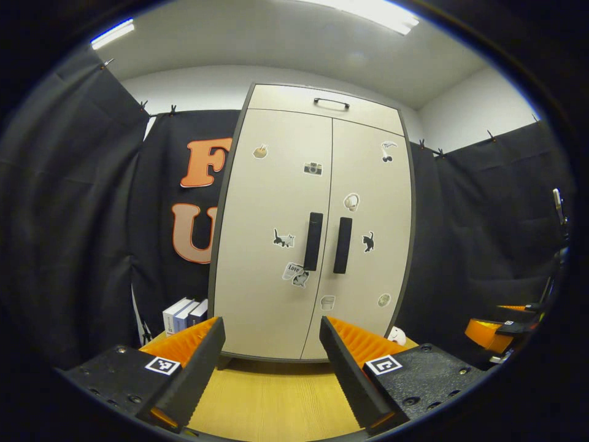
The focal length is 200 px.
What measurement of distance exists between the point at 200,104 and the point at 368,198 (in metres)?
1.143

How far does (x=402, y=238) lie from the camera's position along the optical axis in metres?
0.486

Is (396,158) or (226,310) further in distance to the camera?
(396,158)

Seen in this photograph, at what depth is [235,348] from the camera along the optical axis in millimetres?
440

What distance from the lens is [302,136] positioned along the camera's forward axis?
19.75 inches

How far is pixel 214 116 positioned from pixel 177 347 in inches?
46.62

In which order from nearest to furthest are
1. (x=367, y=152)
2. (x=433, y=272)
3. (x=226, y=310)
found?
(x=226, y=310) < (x=367, y=152) < (x=433, y=272)

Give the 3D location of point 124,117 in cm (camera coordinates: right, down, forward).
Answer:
(-83.8, -61.6, 56.9)

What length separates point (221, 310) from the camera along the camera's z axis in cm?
44.5

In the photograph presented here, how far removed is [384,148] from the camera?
1.699 feet

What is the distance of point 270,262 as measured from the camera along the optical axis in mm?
465

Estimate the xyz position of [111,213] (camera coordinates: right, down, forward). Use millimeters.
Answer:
(-871, -48, 636)

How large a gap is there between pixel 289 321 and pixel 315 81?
1670 mm

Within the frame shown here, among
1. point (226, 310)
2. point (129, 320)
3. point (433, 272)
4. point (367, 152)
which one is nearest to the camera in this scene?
point (226, 310)

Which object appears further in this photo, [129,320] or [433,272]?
[433,272]

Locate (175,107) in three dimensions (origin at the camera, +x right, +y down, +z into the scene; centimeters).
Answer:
(-71.9, -82.7, 86.5)

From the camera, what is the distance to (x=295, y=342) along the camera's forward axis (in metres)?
0.457

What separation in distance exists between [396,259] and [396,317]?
8.09 inches

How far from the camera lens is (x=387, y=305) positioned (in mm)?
479

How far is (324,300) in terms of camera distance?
1.547ft

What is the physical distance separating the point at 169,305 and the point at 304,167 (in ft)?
3.487

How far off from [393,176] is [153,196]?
1074mm
